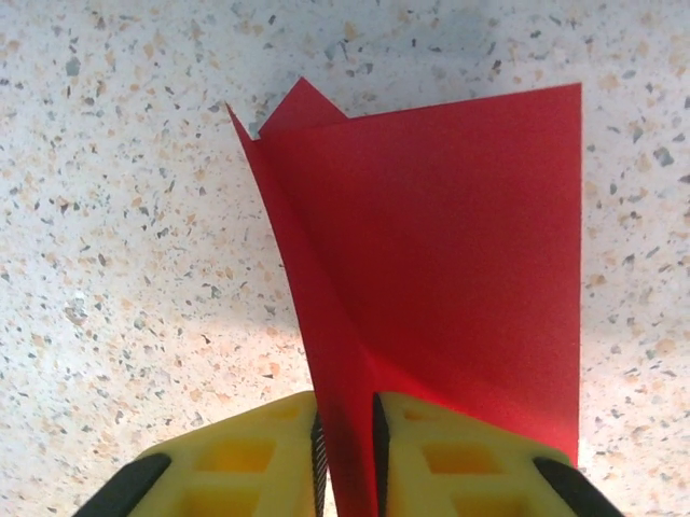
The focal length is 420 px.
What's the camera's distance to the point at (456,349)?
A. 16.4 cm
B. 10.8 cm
B
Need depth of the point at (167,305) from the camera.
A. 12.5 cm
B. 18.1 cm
A
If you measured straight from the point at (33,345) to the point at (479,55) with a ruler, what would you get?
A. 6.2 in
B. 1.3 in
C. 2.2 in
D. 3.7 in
A
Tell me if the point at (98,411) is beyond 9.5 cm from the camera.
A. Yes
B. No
A
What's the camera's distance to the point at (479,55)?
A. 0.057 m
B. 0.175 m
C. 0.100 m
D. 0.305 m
C
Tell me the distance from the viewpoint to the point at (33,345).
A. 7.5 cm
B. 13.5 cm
B
